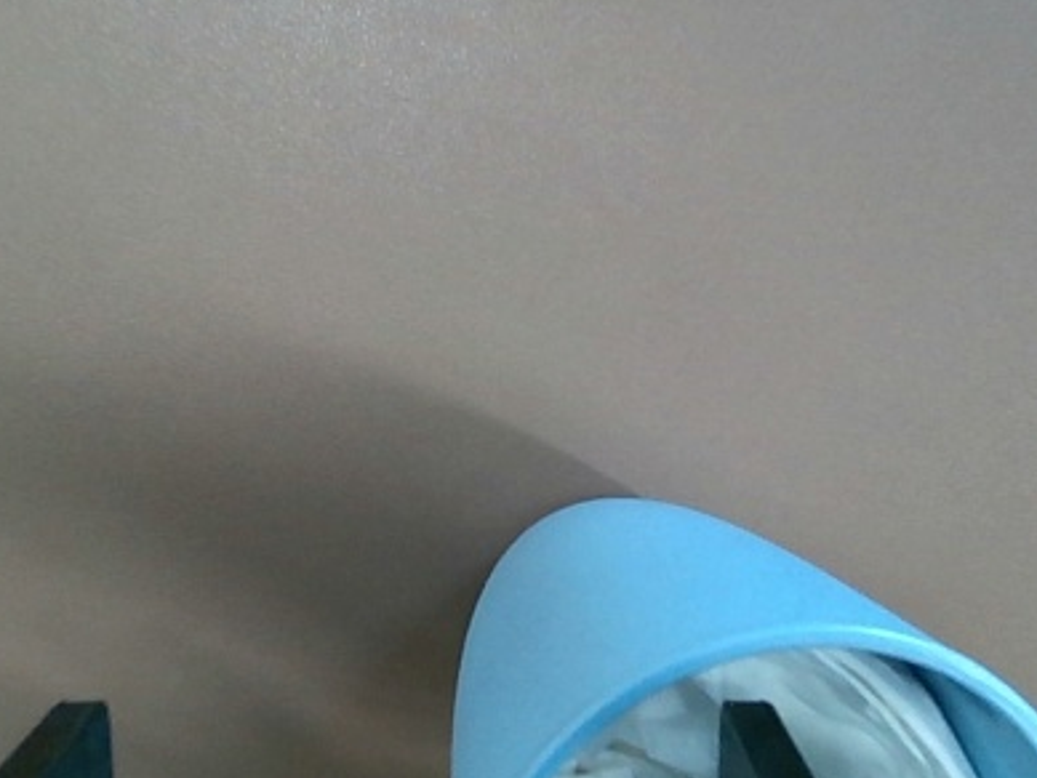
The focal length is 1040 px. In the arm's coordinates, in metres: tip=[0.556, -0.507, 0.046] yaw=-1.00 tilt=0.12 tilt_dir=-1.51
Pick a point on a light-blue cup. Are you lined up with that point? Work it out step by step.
Light-blue cup: at (619, 600)
Going straight down, the gripper lands at: (407, 591)
Offset right in the picture ≈ 0.031 m
Offset up in the picture ≈ 0.021 m
Picture right, in the arm's axes = (cos(yaw), sin(yaw)) = (cos(-1.00), sin(-1.00)) = (0.540, -0.841)
Picture up, in the arm's axes = (-sin(yaw), cos(yaw)) = (0.841, 0.540)
Move = offset right × picture right + offset up × picture up = 0.031 × (0.540, -0.841) + 0.021 × (0.841, 0.540) = (0.034, -0.015) m
Target = tip + move = (0.556, -0.507) + (0.034, -0.015) = (0.590, -0.522) m
Length of the move = √(0.034² + (-0.015)²) = 0.037 m
Lined up (within 0.02 m)? 0.037 ≥ 0.02, so no
